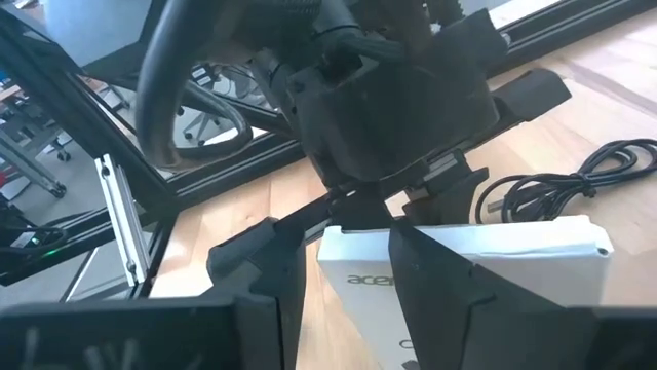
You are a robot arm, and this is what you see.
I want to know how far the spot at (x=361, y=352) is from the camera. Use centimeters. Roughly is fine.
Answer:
Somewhere near 21 cm.
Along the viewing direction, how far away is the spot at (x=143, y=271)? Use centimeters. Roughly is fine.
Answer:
About 35 cm.
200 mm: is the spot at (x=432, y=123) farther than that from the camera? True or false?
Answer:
False.
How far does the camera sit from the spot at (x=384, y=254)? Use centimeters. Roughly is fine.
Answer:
Roughly 11 cm.
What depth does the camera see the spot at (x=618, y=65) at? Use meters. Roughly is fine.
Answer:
Roughly 0.31 m.
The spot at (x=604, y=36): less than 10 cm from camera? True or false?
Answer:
False.
